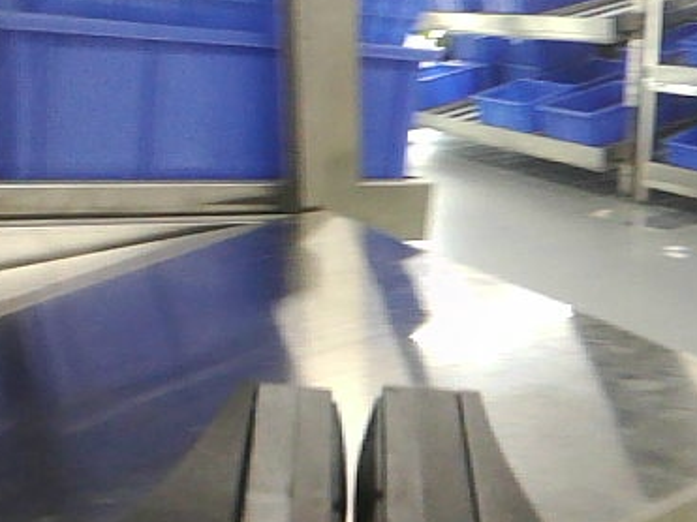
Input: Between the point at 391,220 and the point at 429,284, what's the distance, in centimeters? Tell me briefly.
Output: approx 28.9 centimeters
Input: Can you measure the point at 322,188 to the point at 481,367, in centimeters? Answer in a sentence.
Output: I get 38.8 centimeters.
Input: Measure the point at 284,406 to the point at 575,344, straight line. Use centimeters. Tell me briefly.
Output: Approximately 47.5 centimeters.
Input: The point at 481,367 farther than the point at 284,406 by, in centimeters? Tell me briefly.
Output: By about 42.0 centimeters.
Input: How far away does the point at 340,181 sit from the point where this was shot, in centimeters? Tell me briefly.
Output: Depth: 88.7 centimeters.
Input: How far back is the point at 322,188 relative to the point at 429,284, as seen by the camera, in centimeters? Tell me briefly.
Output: Around 20.6 centimeters, I think.
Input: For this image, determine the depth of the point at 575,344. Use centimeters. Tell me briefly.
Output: Depth: 56.1 centimeters.
